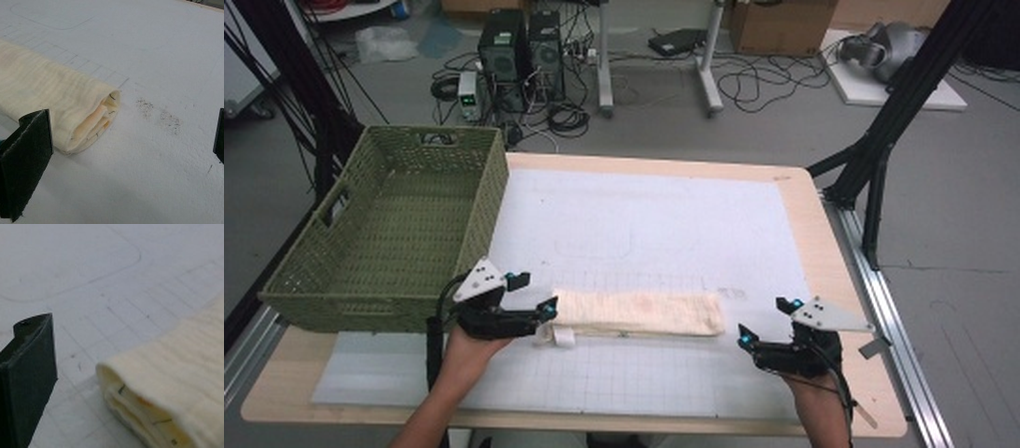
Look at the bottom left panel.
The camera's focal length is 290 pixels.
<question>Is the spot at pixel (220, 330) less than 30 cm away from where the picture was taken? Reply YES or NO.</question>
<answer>YES</answer>
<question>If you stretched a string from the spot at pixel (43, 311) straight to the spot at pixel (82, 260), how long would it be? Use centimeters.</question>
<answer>8 cm</answer>
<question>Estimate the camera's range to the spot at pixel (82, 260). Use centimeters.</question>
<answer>26 cm</answer>
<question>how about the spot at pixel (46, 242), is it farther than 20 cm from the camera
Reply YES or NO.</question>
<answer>YES</answer>
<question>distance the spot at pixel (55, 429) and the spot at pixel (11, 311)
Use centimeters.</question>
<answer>9 cm</answer>
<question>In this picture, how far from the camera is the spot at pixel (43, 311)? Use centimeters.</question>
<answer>21 cm</answer>
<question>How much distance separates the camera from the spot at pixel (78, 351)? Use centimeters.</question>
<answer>19 cm</answer>
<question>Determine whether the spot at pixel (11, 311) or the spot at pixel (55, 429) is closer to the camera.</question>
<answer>the spot at pixel (55, 429)</answer>
